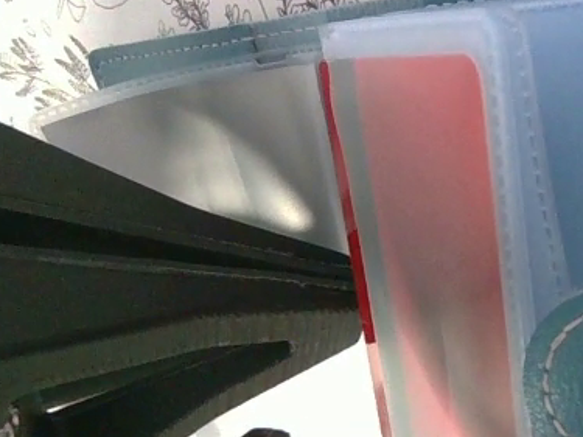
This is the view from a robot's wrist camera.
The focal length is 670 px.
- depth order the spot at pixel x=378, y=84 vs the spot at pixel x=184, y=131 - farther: spot at pixel x=184, y=131
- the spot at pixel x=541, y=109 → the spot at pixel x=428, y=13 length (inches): 0.9
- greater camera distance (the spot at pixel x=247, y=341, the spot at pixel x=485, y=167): spot at pixel x=247, y=341
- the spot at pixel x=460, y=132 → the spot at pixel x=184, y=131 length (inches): 3.1
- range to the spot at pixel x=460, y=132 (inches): 3.1
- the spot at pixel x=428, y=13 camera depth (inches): 3.4
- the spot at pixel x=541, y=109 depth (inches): 2.8
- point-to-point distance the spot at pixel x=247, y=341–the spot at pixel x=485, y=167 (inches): 2.3
